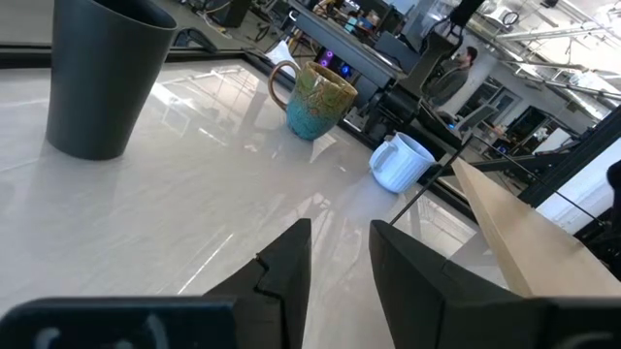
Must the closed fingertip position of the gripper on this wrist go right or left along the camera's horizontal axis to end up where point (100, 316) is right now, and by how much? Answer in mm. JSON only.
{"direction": "left", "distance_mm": 34}

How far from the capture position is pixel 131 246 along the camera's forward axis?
239 millimetres

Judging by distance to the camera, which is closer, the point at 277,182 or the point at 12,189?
the point at 12,189

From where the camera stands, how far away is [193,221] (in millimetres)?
289

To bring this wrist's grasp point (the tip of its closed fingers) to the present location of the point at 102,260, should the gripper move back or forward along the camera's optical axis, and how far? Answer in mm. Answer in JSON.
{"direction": "forward", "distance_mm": 110}

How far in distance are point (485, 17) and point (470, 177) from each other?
5.307 m

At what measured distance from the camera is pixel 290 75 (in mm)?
785

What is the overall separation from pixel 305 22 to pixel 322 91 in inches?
27.46

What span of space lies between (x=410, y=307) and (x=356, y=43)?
1127mm

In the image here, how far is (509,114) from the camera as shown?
4.193 meters

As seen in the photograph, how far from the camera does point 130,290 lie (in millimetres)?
215

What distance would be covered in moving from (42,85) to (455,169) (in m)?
0.457

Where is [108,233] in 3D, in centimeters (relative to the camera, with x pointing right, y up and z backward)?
(-15.6, -4.2, -23.7)

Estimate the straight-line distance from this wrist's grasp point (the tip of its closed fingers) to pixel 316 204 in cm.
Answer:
31.5

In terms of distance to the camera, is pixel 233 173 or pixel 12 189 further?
pixel 233 173

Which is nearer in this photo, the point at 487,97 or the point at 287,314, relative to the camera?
the point at 287,314

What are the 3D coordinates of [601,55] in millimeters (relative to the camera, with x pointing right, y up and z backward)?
(3746, 1587, -4050)

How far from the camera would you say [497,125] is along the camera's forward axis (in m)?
4.266

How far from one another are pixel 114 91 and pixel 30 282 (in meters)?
0.142

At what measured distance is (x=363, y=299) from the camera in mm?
329

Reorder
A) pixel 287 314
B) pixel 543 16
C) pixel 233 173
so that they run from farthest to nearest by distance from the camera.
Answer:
pixel 543 16 > pixel 233 173 > pixel 287 314

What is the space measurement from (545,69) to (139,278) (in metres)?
5.580

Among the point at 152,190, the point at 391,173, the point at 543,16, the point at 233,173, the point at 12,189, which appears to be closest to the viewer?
the point at 12,189

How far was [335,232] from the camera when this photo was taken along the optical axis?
39.5 centimetres

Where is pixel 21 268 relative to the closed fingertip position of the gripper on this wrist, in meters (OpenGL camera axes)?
(-0.189, -0.037, -0.082)

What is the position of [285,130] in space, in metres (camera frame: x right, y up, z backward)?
(-0.048, 0.083, -0.553)

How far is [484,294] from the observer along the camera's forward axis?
0.191 feet
